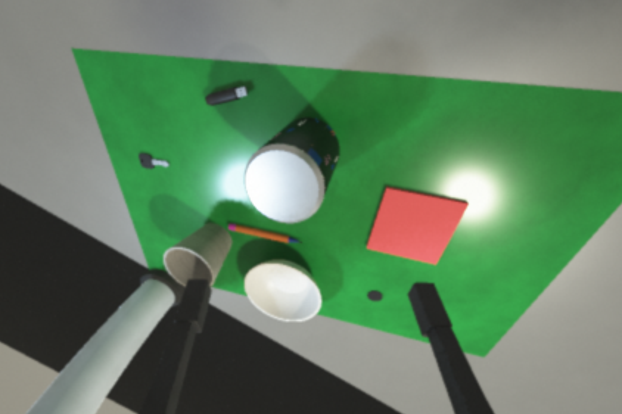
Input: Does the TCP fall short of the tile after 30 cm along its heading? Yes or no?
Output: No
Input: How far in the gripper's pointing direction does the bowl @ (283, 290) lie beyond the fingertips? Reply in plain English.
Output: The along-axis distance from the fingertips to the bowl works out to 18.8 cm.
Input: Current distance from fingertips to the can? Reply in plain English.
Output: The gap from the gripper tips to the can is around 11.8 cm.
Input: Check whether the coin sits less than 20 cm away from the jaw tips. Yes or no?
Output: No
